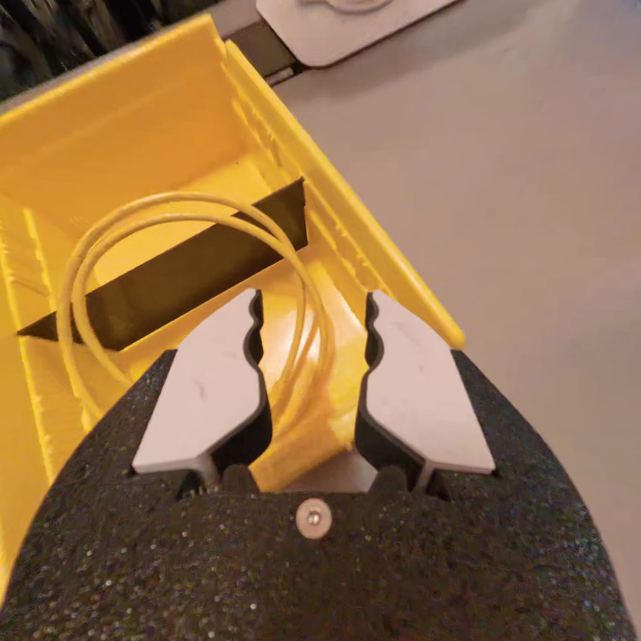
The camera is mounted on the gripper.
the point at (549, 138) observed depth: 26.9 cm
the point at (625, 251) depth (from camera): 23.3 cm
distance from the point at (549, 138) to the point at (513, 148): 3.3 cm
